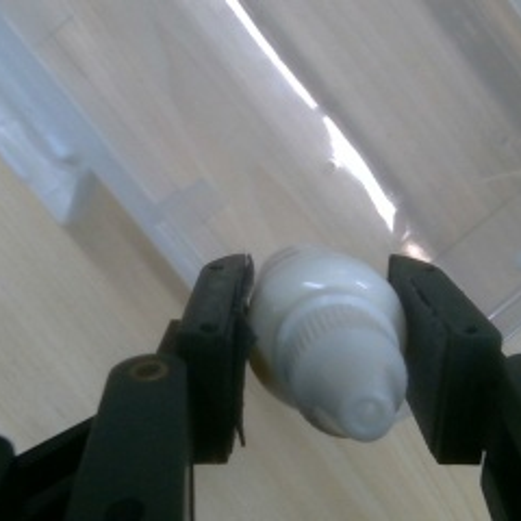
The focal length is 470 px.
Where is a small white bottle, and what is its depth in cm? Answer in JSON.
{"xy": [333, 344], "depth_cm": 7.2}
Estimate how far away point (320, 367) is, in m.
0.071
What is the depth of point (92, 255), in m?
0.244
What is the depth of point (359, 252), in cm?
24.6
